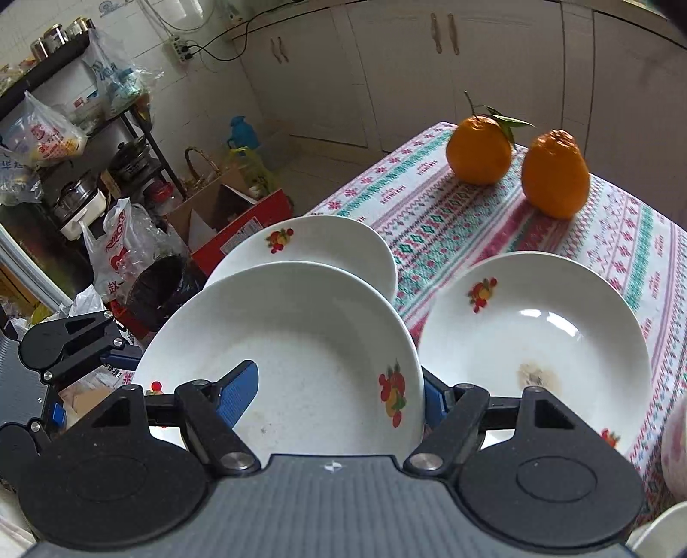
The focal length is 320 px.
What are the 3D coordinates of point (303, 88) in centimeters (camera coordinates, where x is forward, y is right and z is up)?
(128.7, -13.7, 97.5)

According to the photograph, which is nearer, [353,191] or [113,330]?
[113,330]

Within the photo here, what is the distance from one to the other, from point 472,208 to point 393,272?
149 millimetres

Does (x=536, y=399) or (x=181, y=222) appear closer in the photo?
(x=536, y=399)

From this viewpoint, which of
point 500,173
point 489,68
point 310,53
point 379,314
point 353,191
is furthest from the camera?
point 310,53

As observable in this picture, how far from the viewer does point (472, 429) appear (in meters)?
0.068

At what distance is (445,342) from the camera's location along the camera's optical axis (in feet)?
0.705

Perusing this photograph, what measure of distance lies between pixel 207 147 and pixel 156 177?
0.337m

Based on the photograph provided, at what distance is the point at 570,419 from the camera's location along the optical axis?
0.208 feet

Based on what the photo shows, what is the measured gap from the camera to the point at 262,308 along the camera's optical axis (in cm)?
17.9

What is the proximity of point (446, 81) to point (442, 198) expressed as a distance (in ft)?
2.638

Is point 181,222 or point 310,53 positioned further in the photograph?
point 310,53

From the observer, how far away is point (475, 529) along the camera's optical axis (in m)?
0.037

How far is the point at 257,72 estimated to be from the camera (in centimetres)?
138.3

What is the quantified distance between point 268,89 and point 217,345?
1.725 meters

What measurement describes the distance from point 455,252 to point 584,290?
12.7 centimetres

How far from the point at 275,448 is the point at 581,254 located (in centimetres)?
31.1

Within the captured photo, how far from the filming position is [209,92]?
136.0 cm

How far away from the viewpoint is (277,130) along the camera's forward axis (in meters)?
1.647

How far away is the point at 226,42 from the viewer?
49.14 inches

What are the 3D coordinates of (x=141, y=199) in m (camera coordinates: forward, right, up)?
(1.319, -0.940, 0.465)

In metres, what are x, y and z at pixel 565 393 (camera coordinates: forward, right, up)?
(0.180, 0.170, -0.072)

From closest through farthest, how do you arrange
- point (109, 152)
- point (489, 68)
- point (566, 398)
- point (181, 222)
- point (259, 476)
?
point (259, 476), point (566, 398), point (489, 68), point (181, 222), point (109, 152)
